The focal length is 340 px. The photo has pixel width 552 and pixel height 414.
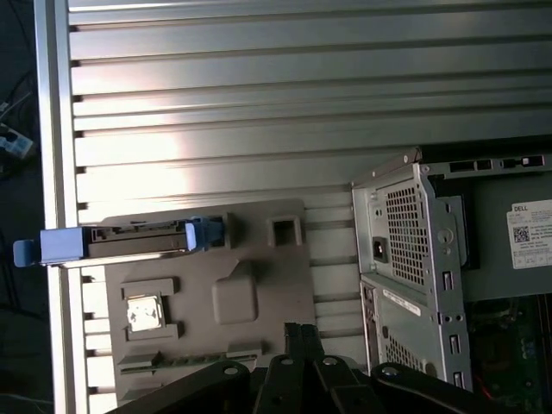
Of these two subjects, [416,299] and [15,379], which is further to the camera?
[15,379]

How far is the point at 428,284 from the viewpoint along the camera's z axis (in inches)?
8.30

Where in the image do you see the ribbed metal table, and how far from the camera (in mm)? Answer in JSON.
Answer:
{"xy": [258, 86], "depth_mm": 379}

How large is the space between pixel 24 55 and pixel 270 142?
1.287 meters

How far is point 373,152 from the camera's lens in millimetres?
379

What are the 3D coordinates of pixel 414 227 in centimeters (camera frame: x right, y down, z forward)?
(10.5, 1.2, 25.7)

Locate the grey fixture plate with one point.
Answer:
(258, 285)

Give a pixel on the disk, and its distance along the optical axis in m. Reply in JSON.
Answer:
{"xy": [130, 241], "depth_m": 0.217}

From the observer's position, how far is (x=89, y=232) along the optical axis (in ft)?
0.708

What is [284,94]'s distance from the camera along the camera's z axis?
379 millimetres

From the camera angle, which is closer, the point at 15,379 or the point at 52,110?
the point at 52,110

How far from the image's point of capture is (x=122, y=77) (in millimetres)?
375

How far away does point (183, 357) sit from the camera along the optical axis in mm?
360

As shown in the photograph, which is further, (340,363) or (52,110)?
(52,110)

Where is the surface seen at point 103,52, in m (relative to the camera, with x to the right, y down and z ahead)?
(-0.191, -0.177, 0.375)

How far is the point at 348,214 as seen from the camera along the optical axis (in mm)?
377

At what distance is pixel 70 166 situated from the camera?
370 mm

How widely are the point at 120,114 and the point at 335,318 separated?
327 mm

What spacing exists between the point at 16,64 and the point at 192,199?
126.1 centimetres

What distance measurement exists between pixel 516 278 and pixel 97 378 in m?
0.401
